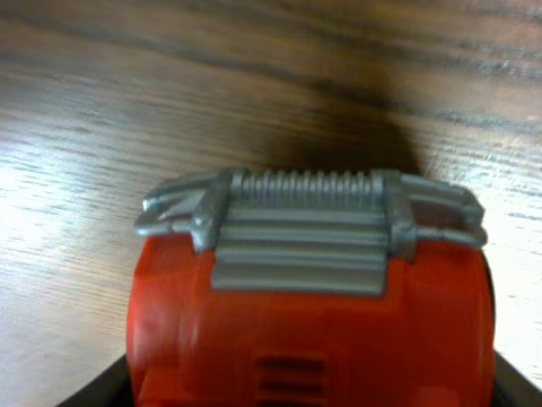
In this picture, how far from the camera is the surface at (5, 329) (centimetres)?
14.8cm
Report the depth value at the surface at (150, 121). [centimetres]
9.1cm
The surface at (396, 259) is how far from the camera (centimetres)?
6.1cm
Is the gap between the camera and the surface at (63, 261) smaller than 7cm?
no
Tell me how far into the scene the surface at (181, 55) sits, measured from the camera. [centimetres]
8.2cm
